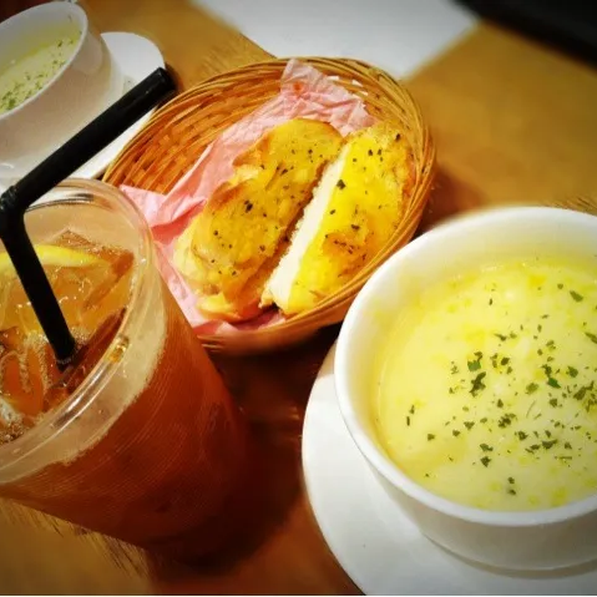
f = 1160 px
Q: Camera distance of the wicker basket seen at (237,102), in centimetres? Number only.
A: 65.9
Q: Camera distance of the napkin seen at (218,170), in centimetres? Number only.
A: 64.9
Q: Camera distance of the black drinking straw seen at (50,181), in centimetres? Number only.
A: 44.0
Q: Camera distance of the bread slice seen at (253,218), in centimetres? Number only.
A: 59.1
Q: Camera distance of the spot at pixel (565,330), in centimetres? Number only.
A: 47.4
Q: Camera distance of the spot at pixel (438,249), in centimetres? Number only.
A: 48.8
